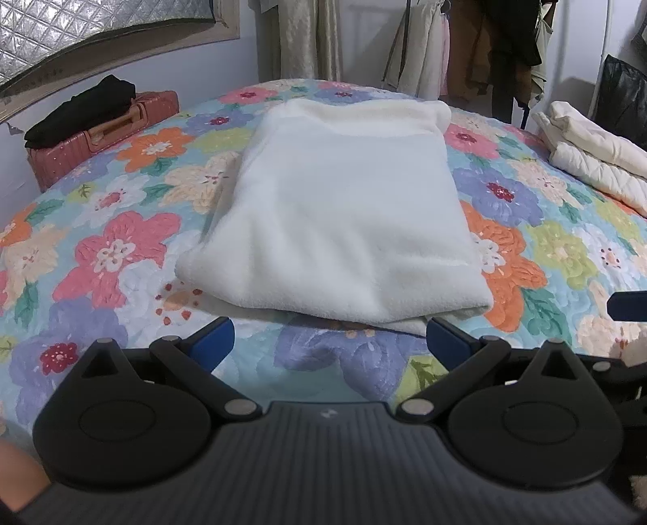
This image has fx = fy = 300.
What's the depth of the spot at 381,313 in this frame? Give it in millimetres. Roughly 207 mm from the viewpoint.
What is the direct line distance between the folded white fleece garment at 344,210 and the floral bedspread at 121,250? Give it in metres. approx 0.265 m
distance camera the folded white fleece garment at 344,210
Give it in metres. Estimated at 0.218 m.
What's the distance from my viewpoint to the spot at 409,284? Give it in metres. Close to 0.205 m.
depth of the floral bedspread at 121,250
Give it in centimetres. The floral bedspread at 121,250 sits about 29.3 cm away.
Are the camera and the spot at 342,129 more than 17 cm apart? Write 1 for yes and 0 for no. 1
